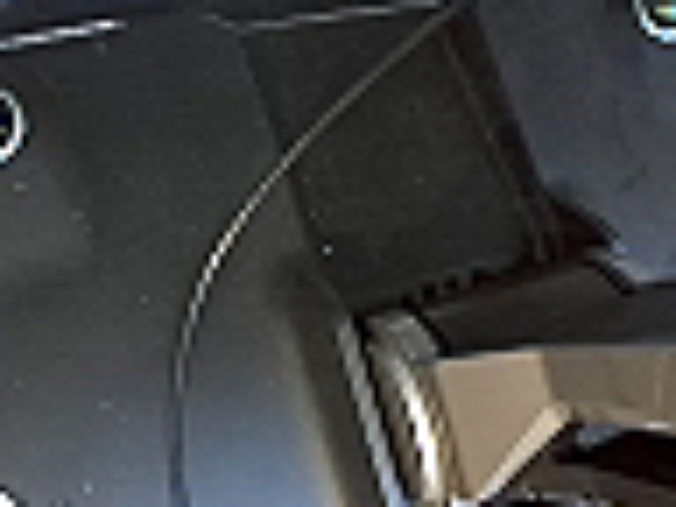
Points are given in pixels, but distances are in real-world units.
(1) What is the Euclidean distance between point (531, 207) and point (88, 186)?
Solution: Straight line: 32.5 centimetres.
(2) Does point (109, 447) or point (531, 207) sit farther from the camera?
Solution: The farther one is point (531, 207).
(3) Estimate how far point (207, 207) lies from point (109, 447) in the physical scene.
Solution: Approximately 16.1 centimetres.
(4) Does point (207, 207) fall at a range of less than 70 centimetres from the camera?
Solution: yes
